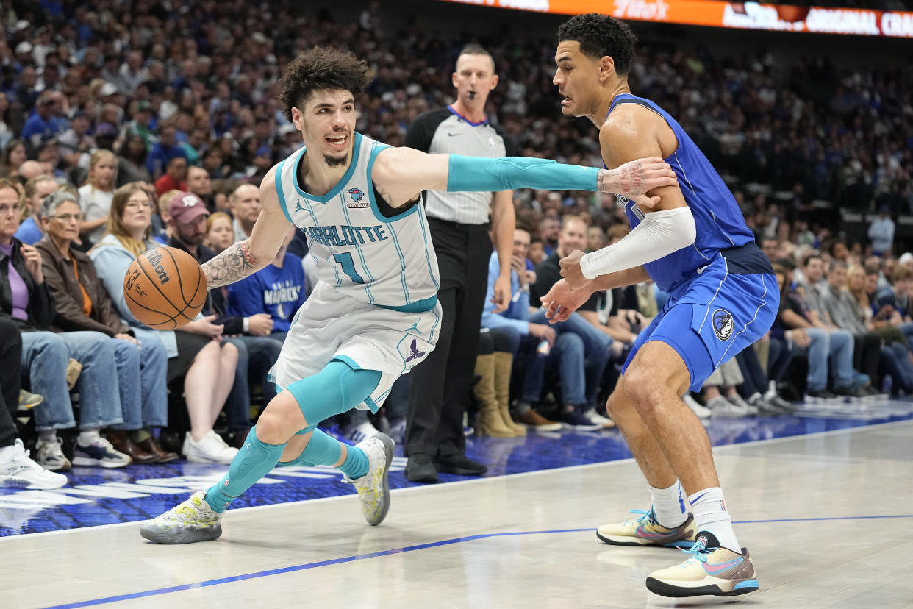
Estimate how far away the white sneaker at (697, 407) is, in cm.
913.3
